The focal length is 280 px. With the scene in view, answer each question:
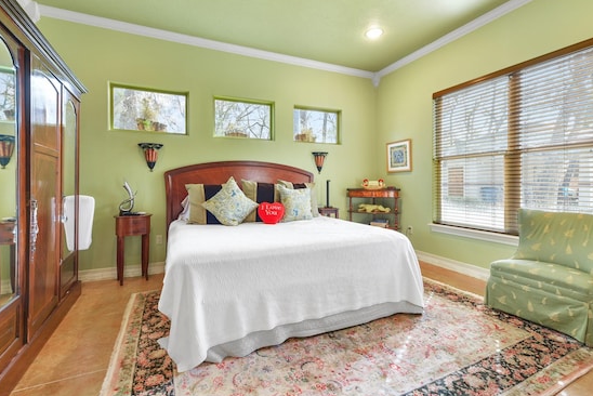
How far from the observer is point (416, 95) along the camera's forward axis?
4.03 metres

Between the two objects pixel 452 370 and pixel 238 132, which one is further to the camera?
pixel 238 132

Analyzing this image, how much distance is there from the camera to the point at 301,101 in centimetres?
416

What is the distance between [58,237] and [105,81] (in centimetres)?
191

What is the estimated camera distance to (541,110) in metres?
2.78

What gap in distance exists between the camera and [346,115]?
4.52m

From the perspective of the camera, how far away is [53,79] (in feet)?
6.57

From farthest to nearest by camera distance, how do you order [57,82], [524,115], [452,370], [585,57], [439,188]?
[439,188] > [524,115] > [585,57] > [57,82] > [452,370]

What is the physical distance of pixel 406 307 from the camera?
2374mm

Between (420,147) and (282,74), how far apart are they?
2246mm

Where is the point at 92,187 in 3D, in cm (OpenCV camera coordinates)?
(-232, -12, 305)

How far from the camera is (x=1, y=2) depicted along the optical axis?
1.29m

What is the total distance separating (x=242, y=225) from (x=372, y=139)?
2949 mm

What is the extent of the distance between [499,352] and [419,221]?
2.37 m

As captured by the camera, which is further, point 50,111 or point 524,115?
point 524,115

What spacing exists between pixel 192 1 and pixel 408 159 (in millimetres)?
3402

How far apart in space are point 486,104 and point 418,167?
43.5 inches

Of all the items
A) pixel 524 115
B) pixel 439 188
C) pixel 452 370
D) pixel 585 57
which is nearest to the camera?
pixel 452 370

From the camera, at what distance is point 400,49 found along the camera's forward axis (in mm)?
3848

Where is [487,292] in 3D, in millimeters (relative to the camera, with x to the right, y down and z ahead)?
(1662, 820, 2536)

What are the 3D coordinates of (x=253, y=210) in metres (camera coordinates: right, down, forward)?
(-0.49, 0.13, 3.14)

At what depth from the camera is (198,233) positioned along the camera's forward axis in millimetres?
2355

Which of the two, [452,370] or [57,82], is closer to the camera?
[452,370]
